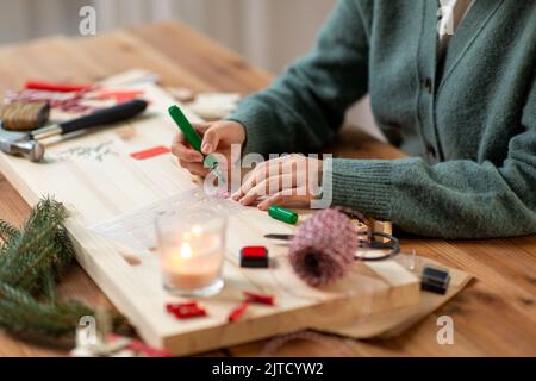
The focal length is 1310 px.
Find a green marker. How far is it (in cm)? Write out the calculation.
Location: (194, 139)
Edge pixels: (172, 106), (224, 181)
Size in pixels = sqrt((224 - 172)**2 + (181 - 106)**2) = 91 px
Real size ~ 10.4 cm
Depth = focal length * real size / size in pixels = 1310 * 10.4 / 91 = 149.7 cm
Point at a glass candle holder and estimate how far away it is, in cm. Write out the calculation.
Location: (192, 251)
Edge pixels: (188, 208), (194, 297)
Size in pixels = sqrt((194 - 188)**2 + (297 - 208)**2) = 89 px
Real size ~ 8.4 cm
Depth = focal length * real size / size in pixels = 1310 * 8.4 / 89 = 123.6 cm
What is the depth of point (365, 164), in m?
1.436
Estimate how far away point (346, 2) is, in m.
1.721
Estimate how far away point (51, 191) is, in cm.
146.7
